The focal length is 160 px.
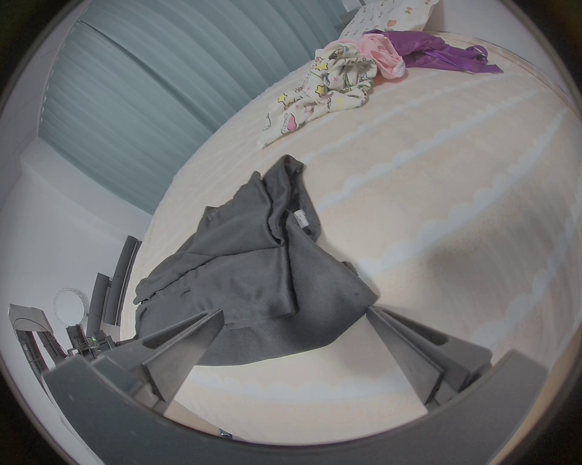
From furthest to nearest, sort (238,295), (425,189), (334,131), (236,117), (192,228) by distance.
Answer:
(236,117) > (192,228) > (334,131) > (238,295) > (425,189)

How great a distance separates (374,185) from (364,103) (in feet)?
0.58

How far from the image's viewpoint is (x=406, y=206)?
0.10 meters

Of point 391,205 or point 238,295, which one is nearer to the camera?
point 391,205

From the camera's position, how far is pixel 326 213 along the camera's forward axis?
5.71 inches

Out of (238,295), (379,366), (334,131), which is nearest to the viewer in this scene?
(379,366)

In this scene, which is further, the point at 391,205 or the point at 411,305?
the point at 391,205

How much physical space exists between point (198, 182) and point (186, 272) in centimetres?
36.3

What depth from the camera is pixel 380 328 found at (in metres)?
0.07

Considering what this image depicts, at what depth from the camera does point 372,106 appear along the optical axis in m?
0.18

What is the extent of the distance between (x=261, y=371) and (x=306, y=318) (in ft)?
0.22

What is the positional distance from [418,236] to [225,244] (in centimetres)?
19.2

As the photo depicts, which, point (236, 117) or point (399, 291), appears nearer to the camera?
point (399, 291)

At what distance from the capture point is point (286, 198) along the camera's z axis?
161 millimetres

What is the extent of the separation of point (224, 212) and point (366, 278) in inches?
8.15

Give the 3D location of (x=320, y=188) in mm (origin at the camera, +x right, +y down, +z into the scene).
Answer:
(32, -47, 162)

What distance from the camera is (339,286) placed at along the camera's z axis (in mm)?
102

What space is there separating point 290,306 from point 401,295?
78 mm

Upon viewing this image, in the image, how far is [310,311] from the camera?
107 mm

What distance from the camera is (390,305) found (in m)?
0.09

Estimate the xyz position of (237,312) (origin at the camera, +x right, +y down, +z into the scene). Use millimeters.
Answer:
(-50, 76, 135)

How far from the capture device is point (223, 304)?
15.0 centimetres

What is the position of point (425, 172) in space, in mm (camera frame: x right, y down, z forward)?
(116, -52, 105)
